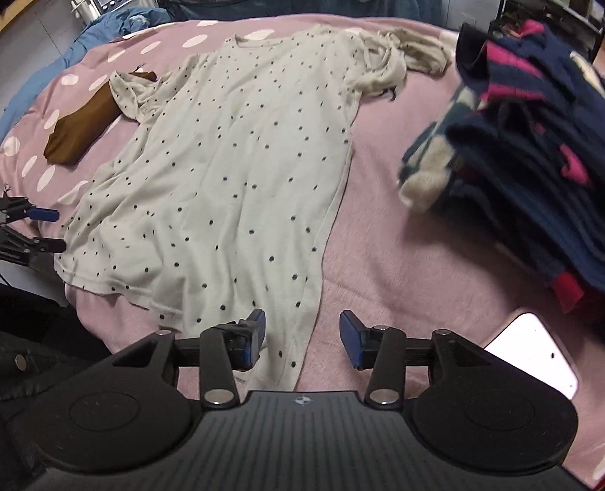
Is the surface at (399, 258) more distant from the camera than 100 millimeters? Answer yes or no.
Yes
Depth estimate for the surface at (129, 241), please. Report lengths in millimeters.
276 millimeters
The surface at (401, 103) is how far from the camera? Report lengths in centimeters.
28.2 centimeters
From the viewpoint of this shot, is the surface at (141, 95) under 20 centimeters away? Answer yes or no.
No
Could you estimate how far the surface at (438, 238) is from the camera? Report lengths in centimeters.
18.0 centimeters
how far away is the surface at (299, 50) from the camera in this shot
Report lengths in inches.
15.3 inches
